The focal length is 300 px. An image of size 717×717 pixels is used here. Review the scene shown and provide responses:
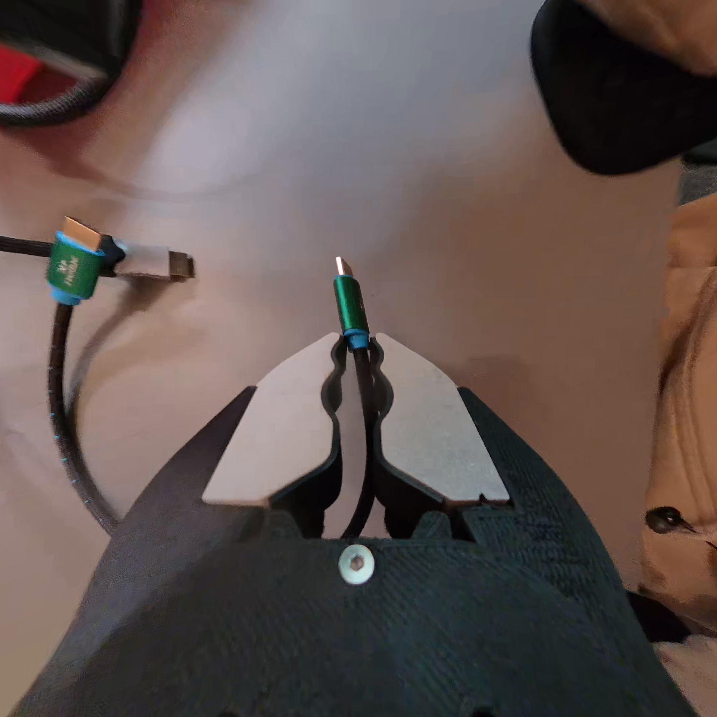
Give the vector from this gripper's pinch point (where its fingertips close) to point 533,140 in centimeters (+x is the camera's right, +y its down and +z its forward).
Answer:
(11.7, -13.6, 5.6)

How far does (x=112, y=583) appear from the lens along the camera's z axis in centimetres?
5.1

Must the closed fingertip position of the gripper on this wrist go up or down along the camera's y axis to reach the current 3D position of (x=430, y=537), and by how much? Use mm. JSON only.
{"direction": "down", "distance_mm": 43}

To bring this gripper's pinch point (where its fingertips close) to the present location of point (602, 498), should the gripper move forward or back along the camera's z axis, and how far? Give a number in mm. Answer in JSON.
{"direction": "forward", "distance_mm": 75}

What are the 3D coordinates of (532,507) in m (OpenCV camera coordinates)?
(0.036, 0.031, 0.062)

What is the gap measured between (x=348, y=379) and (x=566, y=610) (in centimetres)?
15.8

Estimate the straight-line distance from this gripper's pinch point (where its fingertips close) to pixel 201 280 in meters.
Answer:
0.11

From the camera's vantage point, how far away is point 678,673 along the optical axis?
20.3cm

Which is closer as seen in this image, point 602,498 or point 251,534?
point 251,534

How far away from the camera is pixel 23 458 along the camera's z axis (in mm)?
179

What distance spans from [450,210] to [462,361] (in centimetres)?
10.0

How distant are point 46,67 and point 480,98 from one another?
0.840 ft

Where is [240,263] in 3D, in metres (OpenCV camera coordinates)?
(-0.073, -0.059, 0.186)

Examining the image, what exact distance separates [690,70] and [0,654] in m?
0.55

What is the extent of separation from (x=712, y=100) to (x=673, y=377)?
7.06 inches

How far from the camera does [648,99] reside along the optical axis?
7.34 inches

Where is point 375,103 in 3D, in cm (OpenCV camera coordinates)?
(1.1, -16.1, 18.9)

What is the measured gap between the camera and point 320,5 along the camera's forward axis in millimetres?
183

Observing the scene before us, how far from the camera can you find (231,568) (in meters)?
0.05

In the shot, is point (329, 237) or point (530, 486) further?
point (329, 237)

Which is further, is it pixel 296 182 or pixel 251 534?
pixel 296 182

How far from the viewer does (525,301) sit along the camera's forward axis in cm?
20.6

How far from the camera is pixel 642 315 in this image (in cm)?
21.5

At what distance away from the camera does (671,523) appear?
0.709 feet

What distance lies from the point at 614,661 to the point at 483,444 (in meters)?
0.04

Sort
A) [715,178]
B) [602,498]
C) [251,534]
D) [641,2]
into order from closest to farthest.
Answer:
[251,534]
[641,2]
[602,498]
[715,178]

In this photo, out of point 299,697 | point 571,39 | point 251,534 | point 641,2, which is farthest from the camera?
point 571,39
